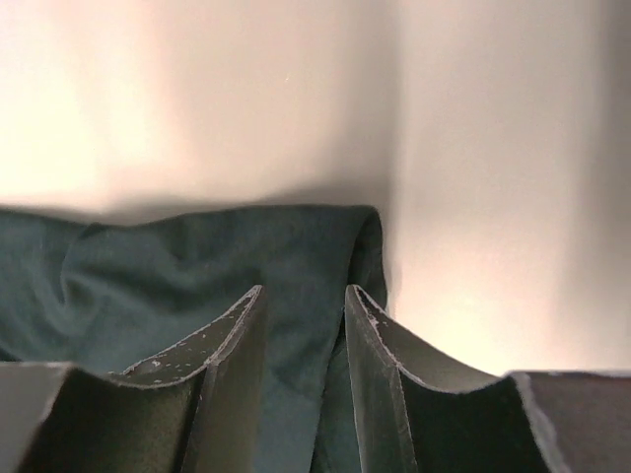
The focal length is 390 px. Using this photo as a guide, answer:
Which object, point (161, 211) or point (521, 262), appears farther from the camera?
point (161, 211)

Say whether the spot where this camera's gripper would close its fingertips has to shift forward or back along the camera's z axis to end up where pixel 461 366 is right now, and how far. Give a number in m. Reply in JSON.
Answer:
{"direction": "back", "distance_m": 0.073}

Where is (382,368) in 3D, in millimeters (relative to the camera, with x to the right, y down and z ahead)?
(13, 25, 76)

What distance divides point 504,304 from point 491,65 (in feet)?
0.341

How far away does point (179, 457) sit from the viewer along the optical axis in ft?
0.186

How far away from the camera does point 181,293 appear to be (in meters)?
0.197

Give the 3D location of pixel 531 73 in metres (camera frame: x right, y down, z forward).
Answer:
(0.080, -0.062, 0.141)

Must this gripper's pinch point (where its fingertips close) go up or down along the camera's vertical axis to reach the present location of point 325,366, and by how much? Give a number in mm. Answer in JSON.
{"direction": "down", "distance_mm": 45}

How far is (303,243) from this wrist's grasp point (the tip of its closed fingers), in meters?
0.037

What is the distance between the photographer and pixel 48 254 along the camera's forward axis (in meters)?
0.220

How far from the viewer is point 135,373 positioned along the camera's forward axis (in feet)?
0.226

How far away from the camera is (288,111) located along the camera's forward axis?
0.165 meters

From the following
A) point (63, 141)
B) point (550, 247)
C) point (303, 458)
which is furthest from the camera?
point (303, 458)

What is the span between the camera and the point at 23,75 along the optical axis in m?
0.184

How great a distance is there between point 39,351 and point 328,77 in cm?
26.1

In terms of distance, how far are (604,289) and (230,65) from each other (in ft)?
0.617

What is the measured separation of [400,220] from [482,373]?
108 millimetres

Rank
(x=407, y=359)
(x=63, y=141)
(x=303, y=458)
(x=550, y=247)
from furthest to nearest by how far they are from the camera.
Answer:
(x=303, y=458) > (x=63, y=141) > (x=550, y=247) > (x=407, y=359)

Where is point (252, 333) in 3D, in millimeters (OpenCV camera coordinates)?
(-17, 26, 105)

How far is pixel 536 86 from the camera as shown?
0.467ft

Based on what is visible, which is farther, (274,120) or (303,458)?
(303,458)

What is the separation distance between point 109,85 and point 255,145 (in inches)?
2.93

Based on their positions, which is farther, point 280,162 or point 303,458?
point 303,458

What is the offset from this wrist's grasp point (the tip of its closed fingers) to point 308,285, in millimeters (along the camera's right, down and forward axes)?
(0, 2, 37)

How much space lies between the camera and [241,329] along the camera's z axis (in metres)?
0.098

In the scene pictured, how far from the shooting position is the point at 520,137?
0.150m
